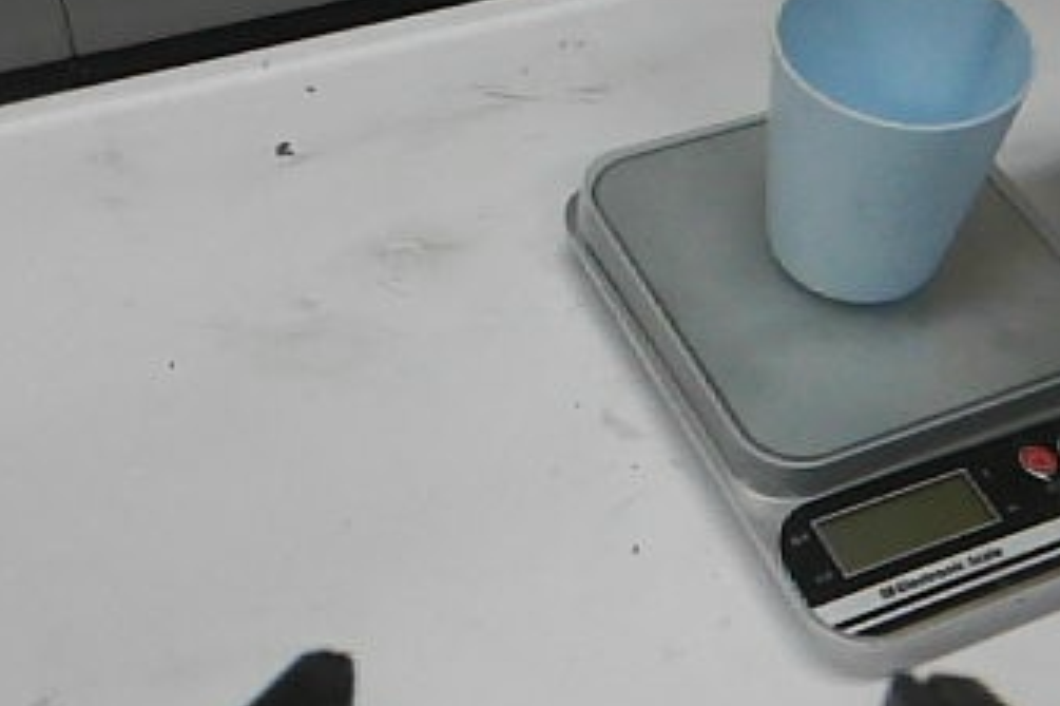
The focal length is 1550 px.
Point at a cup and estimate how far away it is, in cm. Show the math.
Position in the image: (903, 71)
Edge pixels: (770, 124), (997, 142)
Span in the image = sqrt((997 - 770)^2 + (142 - 124)^2) = 228 px
True span ≈ 6.4 cm
Depth = focal length * true span / span in the image = 1550 * 6.4 / 228 = 43.5 cm
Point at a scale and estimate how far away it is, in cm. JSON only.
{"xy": [947, 466], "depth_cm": 46.9}
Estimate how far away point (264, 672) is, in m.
0.434
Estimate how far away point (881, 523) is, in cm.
45.4
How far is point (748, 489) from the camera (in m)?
0.460
